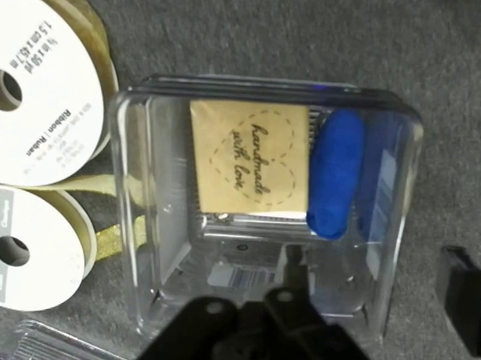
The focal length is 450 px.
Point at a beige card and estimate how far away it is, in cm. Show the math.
Pixel: (250, 133)
Endpoints: (195, 156), (308, 156)
Span in the image = 308 - 195 = 113 px
Physical span ≈ 5.0 cm
Distance = focal length · physical span / span in the image = 450 · 5.0 / 113 = 19.9 cm
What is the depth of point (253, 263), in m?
0.244
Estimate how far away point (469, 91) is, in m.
0.235
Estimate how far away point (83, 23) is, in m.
0.218
